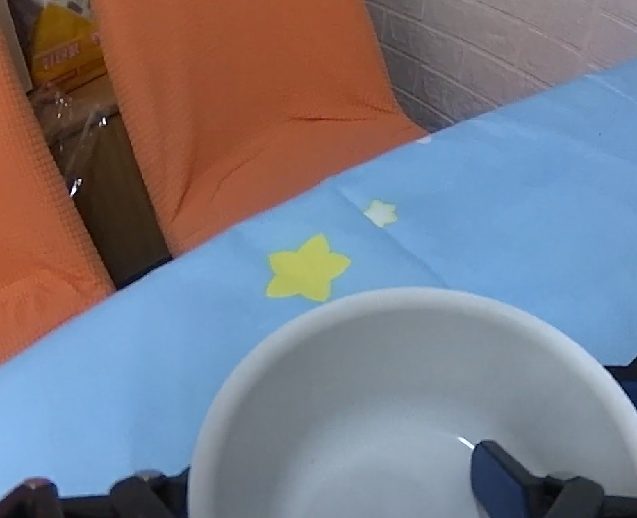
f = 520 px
* **range offset the surface at (172, 55) behind the surface at (355, 482):** 45cm
* **the white bowl located at (410, 411) camera distance:** 14cm
* **the surface at (412, 33) distance to camera:** 84cm
